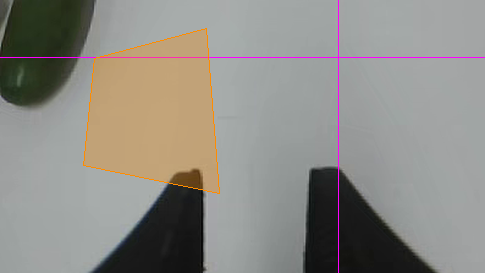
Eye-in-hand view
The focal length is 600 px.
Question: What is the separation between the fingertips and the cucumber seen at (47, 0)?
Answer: around 0.330 m

